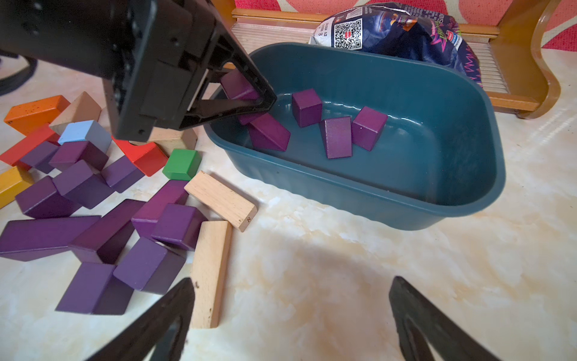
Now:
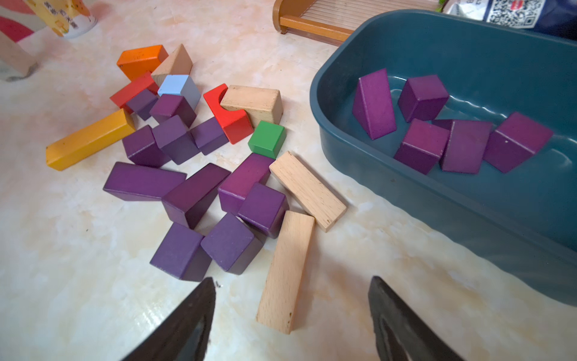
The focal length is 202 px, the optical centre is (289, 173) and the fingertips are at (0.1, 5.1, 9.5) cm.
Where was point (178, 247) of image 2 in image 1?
[88, 284]
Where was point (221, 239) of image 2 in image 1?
[135, 263]
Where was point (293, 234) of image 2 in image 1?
[209, 241]
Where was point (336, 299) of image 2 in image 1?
[255, 285]
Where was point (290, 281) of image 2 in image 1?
[209, 281]
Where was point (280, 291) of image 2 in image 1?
[199, 292]
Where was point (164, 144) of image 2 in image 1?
[67, 191]
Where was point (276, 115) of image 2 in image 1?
[188, 141]
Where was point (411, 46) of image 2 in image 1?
[291, 69]
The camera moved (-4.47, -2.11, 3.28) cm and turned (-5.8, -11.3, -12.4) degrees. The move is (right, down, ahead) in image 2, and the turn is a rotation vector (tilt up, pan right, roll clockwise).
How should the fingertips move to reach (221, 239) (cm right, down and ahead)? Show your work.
Match in image 1: (135, 263)
Lens distortion: small
Corrected for the turn = (135, 263) rotated by (5.8, 11.3, 12.4) degrees = (183, 205)
Shift in x = 183 − 221 = -38 px
Pixels from centre = 183 − 289 = -106 px
Depth = (focal length × move right − pixels from centre × move ahead) ÷ shift = (202 × (-4.47) − (-106) × 3.28) ÷ (-38) = (-902.94 − (-347.68)) ÷ (-38) = -555.26 ÷ (-38) = 14.6 cm
Right of the camera ≈ -4.9 cm
Down from the camera ≈ 4.4 cm
From the fingertips = (right, down, depth) − fingertips = (-4.9, 4.4, 14.6) − (0.1, 5.1, 9.5) = (-5.0, -0.7, 5.1) cm
Between the fingers? no
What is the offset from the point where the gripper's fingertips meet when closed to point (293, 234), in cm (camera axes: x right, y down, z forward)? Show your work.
Match in image 1: (209, 241)
Lens distortion: small
Corrected for the turn = (209, 241) rotated by (5.8, 11.3, 12.4) degrees = (244, 203)
Shift in x = 244 − 293 = -49 px
Pixels from centre = 244 − 289 = -45 px
Depth = (focal length × move right − pixels from centre × move ahead) ÷ shift = (202 × (-4.47) − (-45) × 3.28) ÷ (-49) = (-902.94 − (-147.6)) ÷ (-49) = -755.34 ÷ (-49) = 15.4 cm
Right of the camera ≈ 0.3 cm
Down from the camera ≈ 4.3 cm
From the fingertips = (right, down, depth) − fingertips = (0.3, 4.3, 15.4) − (0.1, 5.1, 9.5) = (0.2, -0.8, 5.9) cm
Between the fingers? no
